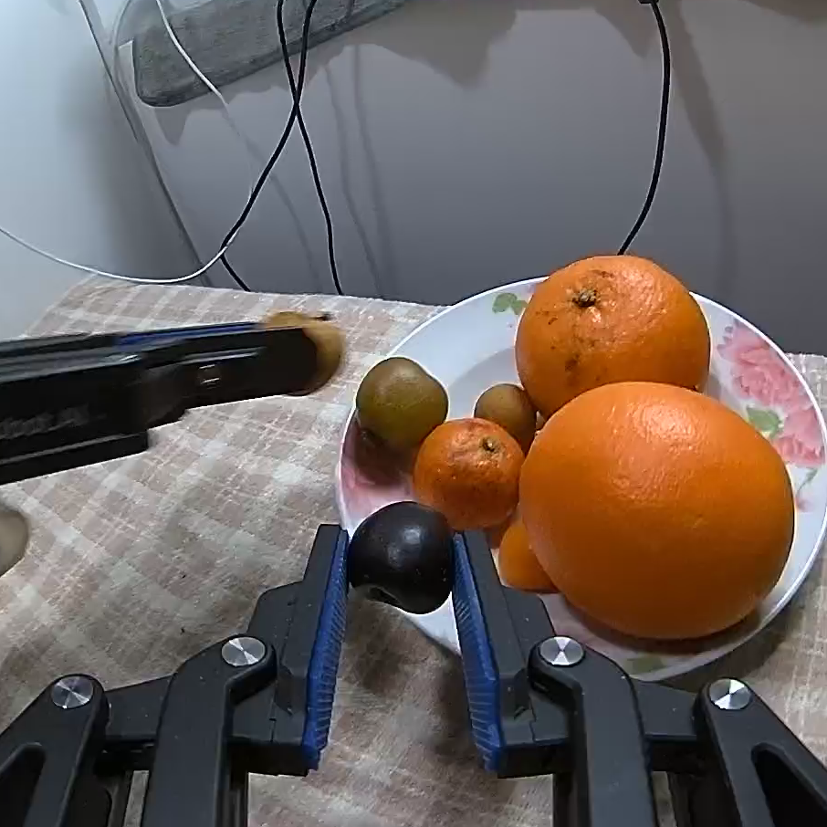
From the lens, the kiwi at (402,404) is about 190mm away.
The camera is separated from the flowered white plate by 238mm.
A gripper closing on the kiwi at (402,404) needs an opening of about 30mm.
